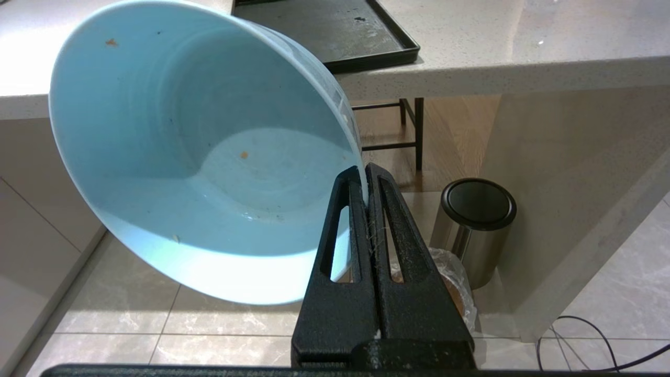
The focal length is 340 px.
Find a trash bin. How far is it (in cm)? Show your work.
Position in the image: (478, 206)
Edges: (436, 218), (503, 243)
Span in pixels = sqrt((503 - 436)**2 + (243 - 218)**2) = 72 px
Physical span ~ 19.6 cm
Depth = focal length * physical span / span in pixels = 340 * 19.6 / 72 = 92.6 cm
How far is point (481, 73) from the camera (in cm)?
40.6
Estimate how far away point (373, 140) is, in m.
1.727
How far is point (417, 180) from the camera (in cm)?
150.8
